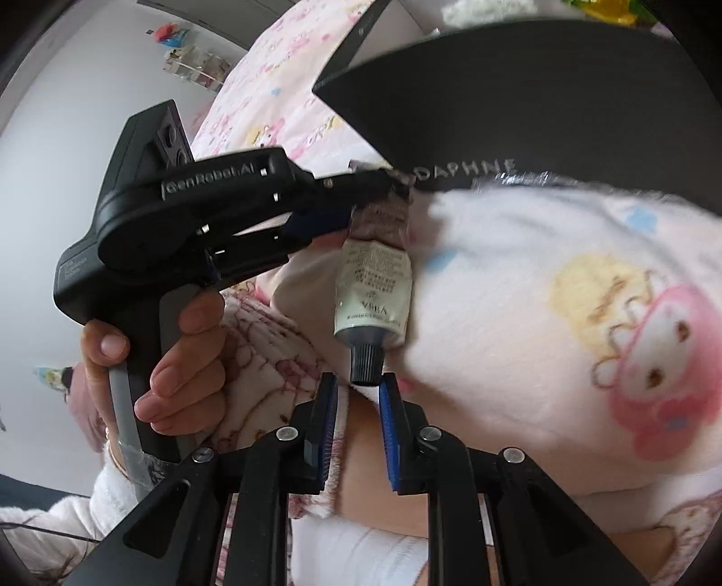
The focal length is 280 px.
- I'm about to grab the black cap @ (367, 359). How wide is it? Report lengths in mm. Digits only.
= 14
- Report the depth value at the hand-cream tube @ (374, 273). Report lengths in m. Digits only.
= 0.134
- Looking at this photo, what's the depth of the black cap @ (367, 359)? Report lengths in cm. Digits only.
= 12.2
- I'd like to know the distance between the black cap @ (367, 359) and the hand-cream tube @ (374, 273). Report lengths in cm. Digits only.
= 4.1
